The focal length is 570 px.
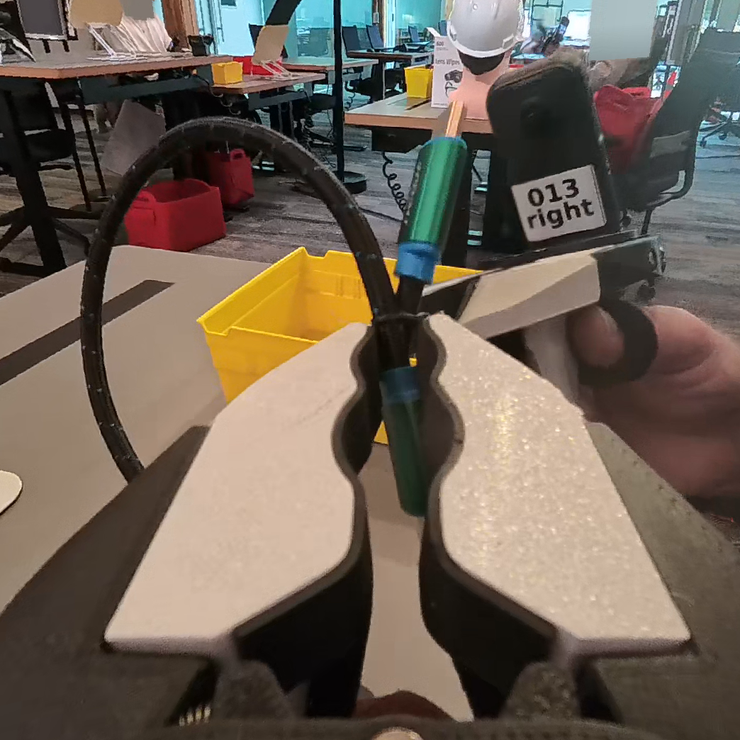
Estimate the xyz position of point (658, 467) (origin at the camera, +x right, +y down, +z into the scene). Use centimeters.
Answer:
(13.4, 4.4, 25.7)

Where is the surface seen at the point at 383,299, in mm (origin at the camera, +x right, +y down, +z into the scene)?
(4, -17, 133)

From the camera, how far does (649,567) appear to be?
6.9cm

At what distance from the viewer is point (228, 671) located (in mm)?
60

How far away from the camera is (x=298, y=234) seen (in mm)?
3242

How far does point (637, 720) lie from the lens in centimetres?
5.4

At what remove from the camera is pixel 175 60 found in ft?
8.46

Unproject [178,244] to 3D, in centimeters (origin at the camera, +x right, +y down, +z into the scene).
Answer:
(-94.8, -63.6, 292.0)

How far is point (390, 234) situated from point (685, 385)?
3.09 meters

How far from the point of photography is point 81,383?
2.054 feet

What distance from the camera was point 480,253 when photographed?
271.6cm

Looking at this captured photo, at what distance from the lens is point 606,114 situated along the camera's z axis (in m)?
2.21

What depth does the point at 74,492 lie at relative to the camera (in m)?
0.48

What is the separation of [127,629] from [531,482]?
0.179ft
